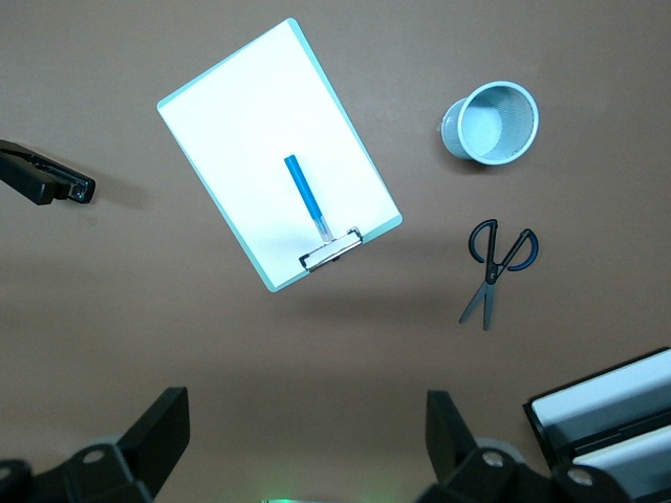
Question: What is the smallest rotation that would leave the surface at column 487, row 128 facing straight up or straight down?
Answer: 2°

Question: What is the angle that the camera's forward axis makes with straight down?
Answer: 12°

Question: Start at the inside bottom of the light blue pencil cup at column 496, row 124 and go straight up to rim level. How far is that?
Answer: 0.093 metres

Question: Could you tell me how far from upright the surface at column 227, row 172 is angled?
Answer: 90°

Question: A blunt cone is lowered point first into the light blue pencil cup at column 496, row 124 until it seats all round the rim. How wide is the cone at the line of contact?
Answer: 0.084 metres

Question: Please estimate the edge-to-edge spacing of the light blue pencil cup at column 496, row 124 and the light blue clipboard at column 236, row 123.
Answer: 0.092 metres

